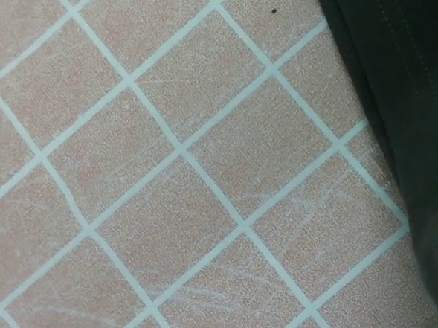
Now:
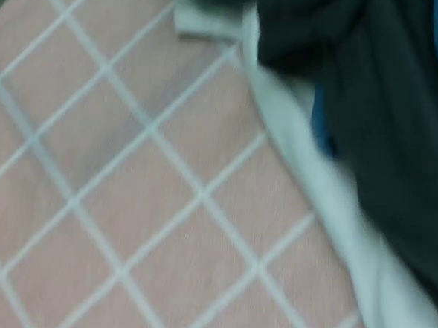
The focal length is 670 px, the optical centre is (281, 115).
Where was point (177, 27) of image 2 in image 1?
out of view
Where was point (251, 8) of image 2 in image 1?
out of view
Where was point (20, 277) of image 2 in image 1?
out of view
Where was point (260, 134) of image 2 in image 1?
out of view
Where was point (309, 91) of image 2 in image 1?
out of view
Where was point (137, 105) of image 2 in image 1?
out of view
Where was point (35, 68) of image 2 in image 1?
out of view
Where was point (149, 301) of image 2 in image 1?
out of view
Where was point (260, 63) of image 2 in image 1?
out of view
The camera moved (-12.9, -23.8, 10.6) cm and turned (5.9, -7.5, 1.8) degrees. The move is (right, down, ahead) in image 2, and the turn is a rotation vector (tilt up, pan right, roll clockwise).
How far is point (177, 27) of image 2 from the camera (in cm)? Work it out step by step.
In image 1: out of view, so can't triangulate
Depth ~ 29.6 cm
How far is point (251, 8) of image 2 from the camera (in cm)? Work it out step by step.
In image 1: out of view, so can't triangulate
Depth ~ 27.1 cm
